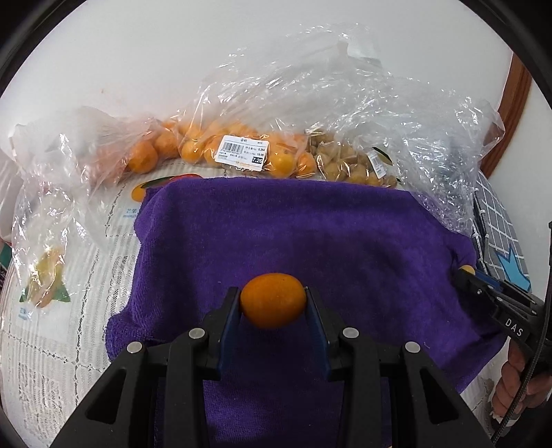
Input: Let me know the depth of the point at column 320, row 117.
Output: 246 millimeters
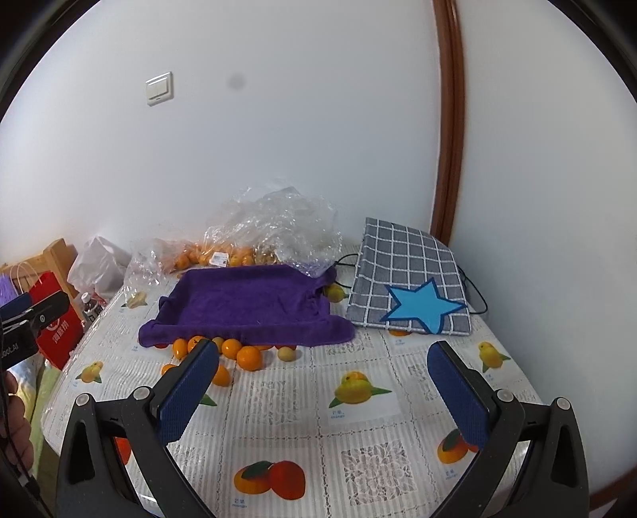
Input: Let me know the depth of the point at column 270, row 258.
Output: 605 millimeters
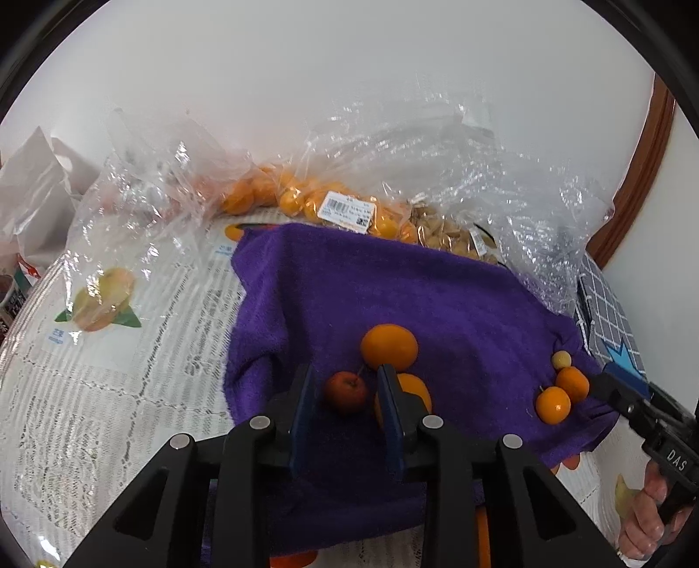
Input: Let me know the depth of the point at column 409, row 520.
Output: 88 millimeters
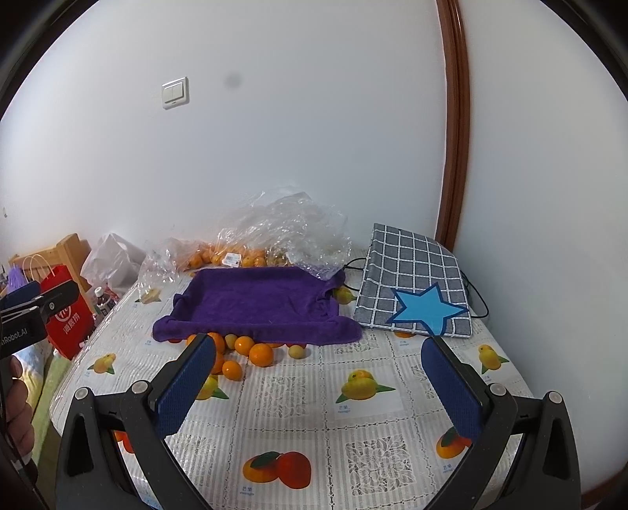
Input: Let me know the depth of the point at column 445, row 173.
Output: 628 millimeters
